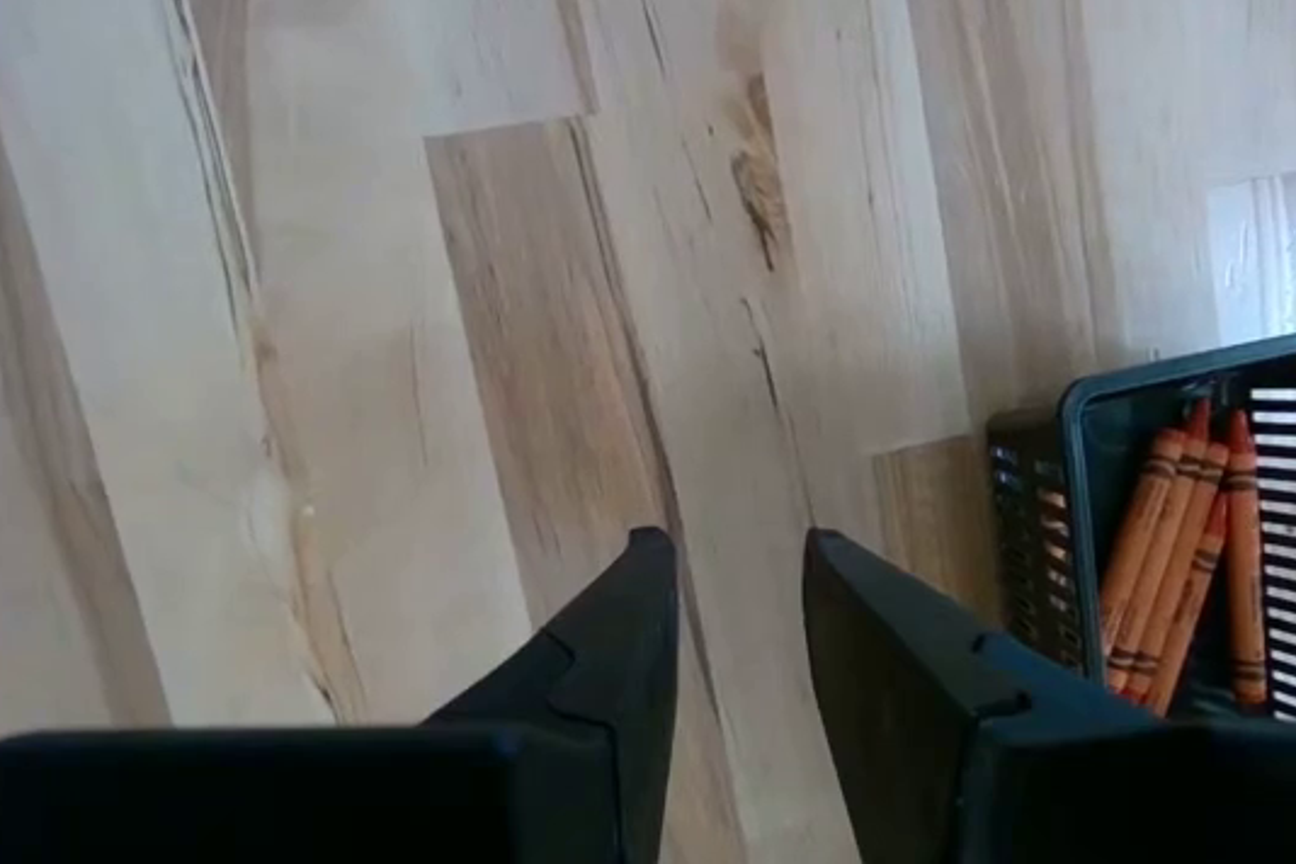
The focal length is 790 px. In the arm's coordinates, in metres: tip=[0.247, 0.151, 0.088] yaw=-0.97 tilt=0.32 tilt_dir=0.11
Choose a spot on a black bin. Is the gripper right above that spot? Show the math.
Black bin: pixel (1209, 537)
Where the gripper would land: (659, 470)
Gap right in the image ≈ 0.167 m
Gap up in the image ≈ -0.023 m
Image right, in the arm's axes = (cos(yaw), sin(yaw)) = (cos(-0.97), sin(-0.97)) = (0.565, -0.825)
Image up, in the arm's axes = (-sin(yaw), cos(yaw)) = (0.825, 0.565)
Move = gap right × image right + gap up × image up = 0.167 × (0.565, -0.825) + (-0.023) × (0.825, 0.565) = (0.075, -0.151) m
New position = tip + move = (0.247, 0.151) + (0.075, -0.151) = (0.322, 0.000) m
Length of the move = √(0.075² + (-0.151)²) = 0.169 m
Lined up (within 0.02 m)? 0.169 ≥ 0.02, so no
